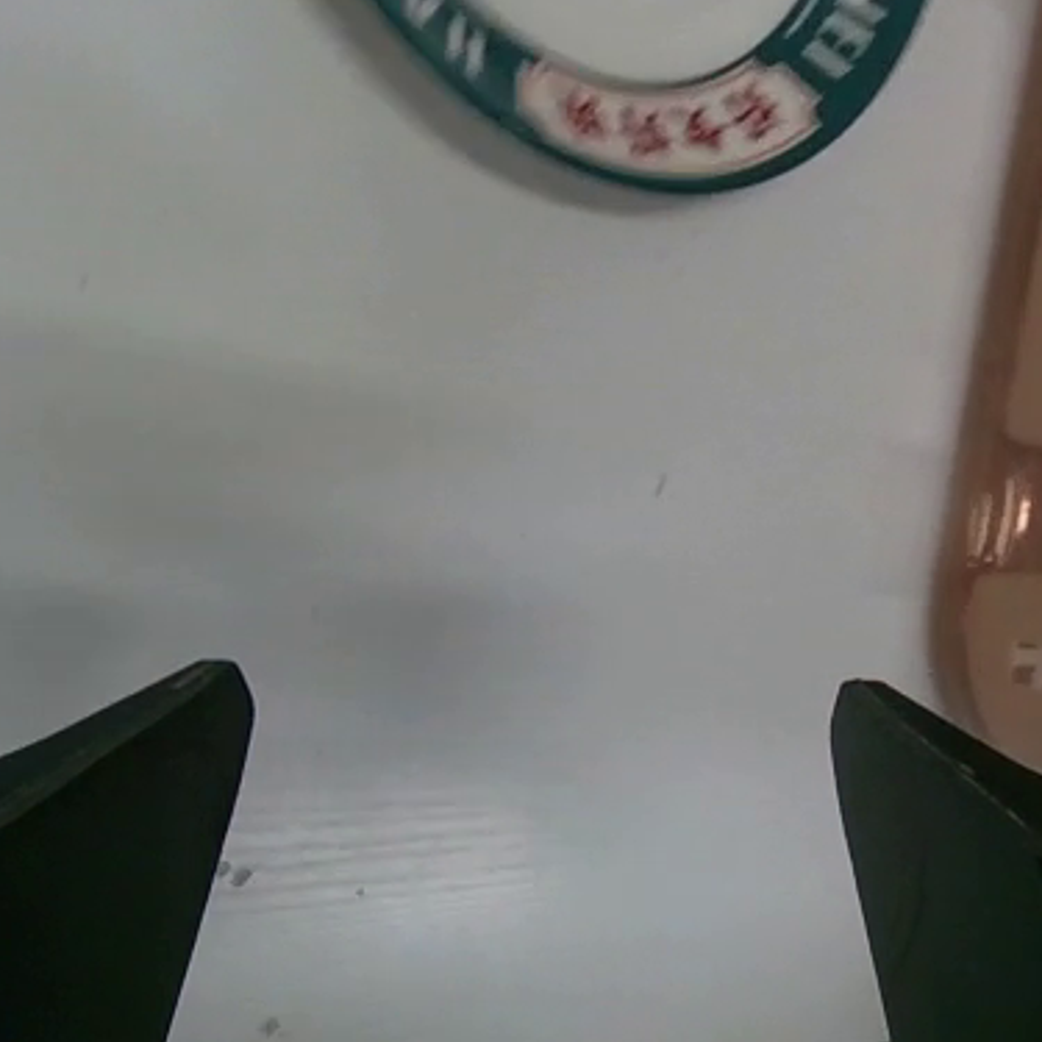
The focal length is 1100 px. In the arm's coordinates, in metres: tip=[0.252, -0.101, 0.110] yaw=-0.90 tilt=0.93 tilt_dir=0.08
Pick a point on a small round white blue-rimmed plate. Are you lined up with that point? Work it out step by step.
Small round white blue-rimmed plate: at (673, 40)
Spot straight below the gripper: (265, 587)
Offset right in the image: about 0.102 m
Offset up in the image: about 0.126 m
Image right, in the arm's axes = (cos(yaw), sin(yaw)) = (cos(-0.90), sin(-0.90)) = (0.622, -0.783)
Image up, in the arm's axes = (-sin(yaw), cos(yaw)) = (0.783, 0.622)
Move = offset right * image right + offset up * image up = 0.102 * (0.622, -0.783) + 0.126 * (0.783, 0.622) = (0.162, -0.001) m
New position = tip + move = (0.252, -0.101) + (0.162, -0.001) = (0.414, -0.102) m
Distance to move = sqrt(0.162^2 + (-0.001)^2) = 0.162 m
Lined up (within 0.02 m)? 0.162 >= 0.02, so no
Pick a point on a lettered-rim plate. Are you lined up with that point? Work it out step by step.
Lettered-rim plate: at (729, 129)
Spot straight below the gripper: (265, 587)
Offset right in the image: about 0.110 m
Offset up in the image: about 0.104 m
Image right, in the arm's axes = (cos(yaw), sin(yaw)) = (cos(-0.90), sin(-0.90)) = (0.622, -0.783)
Image up, in the arm's axes = (-sin(yaw), cos(yaw)) = (0.783, 0.622)
Move = offset right * image right + offset up * image up = 0.110 * (0.622, -0.783) + 0.104 * (0.783, 0.622) = (0.150, -0.021) m
New position = tip + move = (0.252, -0.101) + (0.150, -0.021) = (0.402, -0.122) m
Distance to move = sqrt(0.150^2 + (-0.021)^2) = 0.151 m
Lined up (within 0.02 m)? 0.151 >= 0.02, so no
